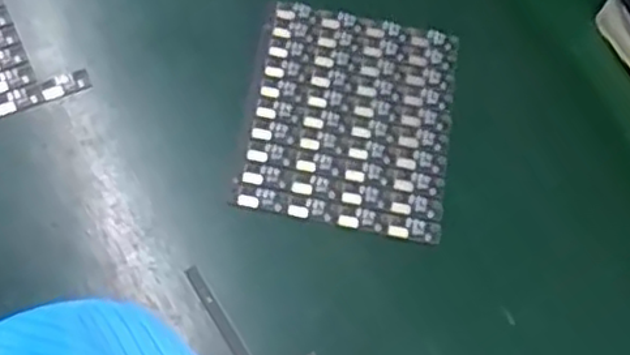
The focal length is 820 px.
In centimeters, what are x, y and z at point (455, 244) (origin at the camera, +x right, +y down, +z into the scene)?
(5.5, 2.6, 32.5)

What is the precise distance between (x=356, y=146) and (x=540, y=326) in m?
0.10

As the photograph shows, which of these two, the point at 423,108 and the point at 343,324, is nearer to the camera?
the point at 343,324

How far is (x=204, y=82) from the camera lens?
341 millimetres

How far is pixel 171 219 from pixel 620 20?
21.9 centimetres

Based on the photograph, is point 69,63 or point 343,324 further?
point 69,63

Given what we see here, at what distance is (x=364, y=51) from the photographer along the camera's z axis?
1.173ft

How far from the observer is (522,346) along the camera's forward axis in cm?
31.0

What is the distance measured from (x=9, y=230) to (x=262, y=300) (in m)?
0.10

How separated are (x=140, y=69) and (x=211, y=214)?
74mm

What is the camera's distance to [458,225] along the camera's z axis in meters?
0.33

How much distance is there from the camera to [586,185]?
13.79 inches

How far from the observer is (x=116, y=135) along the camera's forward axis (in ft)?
1.07

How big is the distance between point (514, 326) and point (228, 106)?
0.14 meters

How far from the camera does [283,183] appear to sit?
32.5 centimetres

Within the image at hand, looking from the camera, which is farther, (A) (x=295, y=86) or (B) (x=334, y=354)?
(A) (x=295, y=86)

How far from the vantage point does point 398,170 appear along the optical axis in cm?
33.6

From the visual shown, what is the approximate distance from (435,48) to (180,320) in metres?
0.16

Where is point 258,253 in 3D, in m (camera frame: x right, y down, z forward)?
(-0.021, 0.029, 0.312)

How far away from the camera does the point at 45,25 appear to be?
1.126ft

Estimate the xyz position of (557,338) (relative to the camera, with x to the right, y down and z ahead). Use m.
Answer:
(0.091, 0.061, 0.315)
